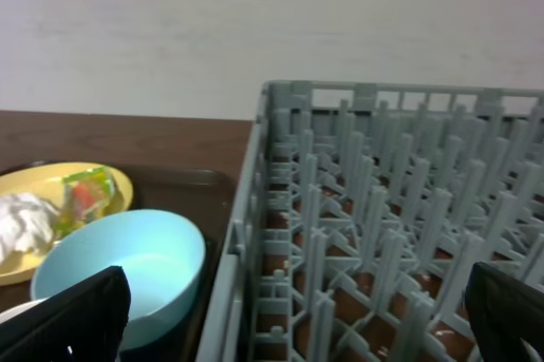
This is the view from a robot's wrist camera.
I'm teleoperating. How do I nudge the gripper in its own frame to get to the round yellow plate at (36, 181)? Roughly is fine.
30 cm left, 11 cm down, 28 cm forward

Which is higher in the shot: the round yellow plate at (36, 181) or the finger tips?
the round yellow plate at (36, 181)

